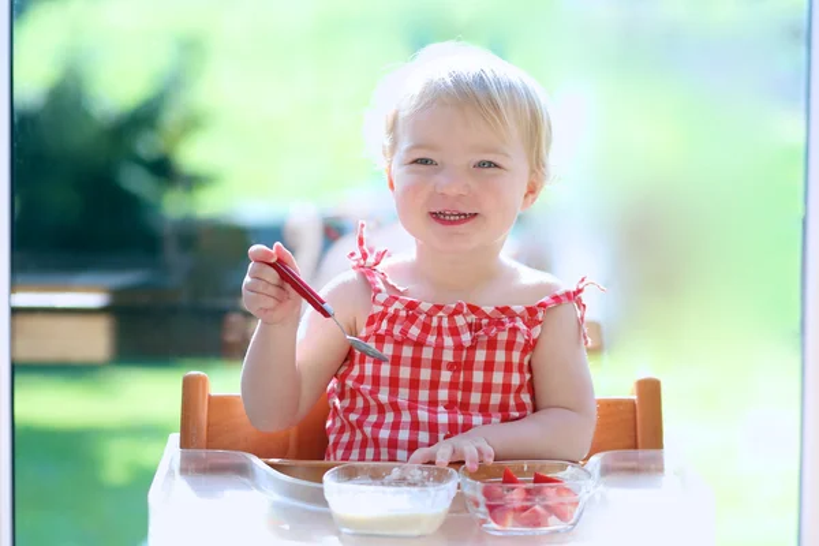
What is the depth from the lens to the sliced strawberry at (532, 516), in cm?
139.6
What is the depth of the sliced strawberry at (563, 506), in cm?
139.5
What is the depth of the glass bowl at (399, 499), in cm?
139.0
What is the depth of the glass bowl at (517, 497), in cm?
139.6
